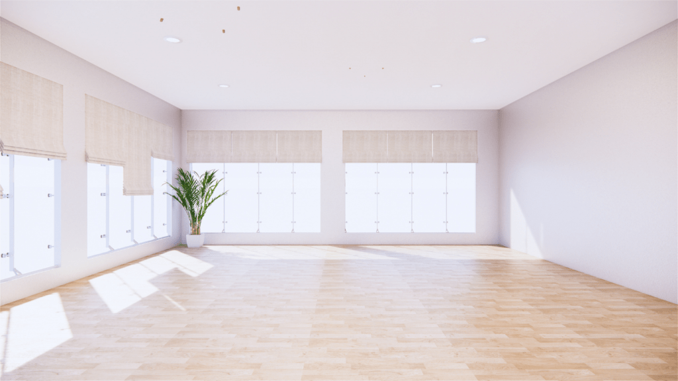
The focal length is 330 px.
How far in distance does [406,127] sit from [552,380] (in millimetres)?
6302

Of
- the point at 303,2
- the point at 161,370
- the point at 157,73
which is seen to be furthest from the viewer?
the point at 157,73

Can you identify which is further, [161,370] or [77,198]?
[77,198]

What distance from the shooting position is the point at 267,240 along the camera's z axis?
26.0 ft

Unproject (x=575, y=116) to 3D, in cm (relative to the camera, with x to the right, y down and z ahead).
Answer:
(384, -121, 538)

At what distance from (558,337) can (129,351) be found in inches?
145

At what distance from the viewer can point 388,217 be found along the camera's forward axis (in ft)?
26.6

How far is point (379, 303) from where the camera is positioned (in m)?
3.82

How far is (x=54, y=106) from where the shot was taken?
445cm

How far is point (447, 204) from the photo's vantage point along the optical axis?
8117 mm

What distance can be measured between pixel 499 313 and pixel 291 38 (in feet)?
13.1

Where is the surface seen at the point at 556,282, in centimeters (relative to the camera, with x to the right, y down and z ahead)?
(312, 132, 474)

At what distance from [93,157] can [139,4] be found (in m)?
2.80

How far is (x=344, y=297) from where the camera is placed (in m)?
4.06

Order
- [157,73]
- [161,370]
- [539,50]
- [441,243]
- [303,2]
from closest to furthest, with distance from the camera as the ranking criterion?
1. [161,370]
2. [303,2]
3. [539,50]
4. [157,73]
5. [441,243]

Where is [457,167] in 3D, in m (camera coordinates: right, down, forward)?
(2.93, -0.58, 8.16)

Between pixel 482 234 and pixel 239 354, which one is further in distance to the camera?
pixel 482 234

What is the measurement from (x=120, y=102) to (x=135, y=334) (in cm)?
444

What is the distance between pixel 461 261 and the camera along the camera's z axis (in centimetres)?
605

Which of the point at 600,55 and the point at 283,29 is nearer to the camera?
the point at 283,29

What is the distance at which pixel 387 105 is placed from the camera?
7.42 metres

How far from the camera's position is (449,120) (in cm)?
795

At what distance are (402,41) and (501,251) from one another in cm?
512
